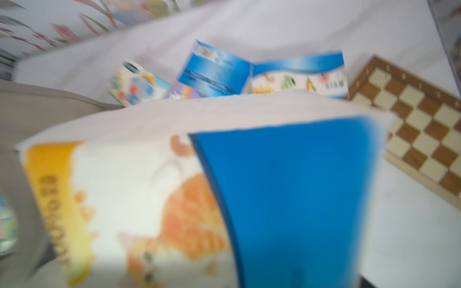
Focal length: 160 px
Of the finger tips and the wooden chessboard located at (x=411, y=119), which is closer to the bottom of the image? the finger tips
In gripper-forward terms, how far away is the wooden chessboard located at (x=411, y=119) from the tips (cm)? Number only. 17.5
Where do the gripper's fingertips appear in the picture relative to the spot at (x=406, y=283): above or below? above
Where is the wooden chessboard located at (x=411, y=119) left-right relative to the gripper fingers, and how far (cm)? right by 28.7
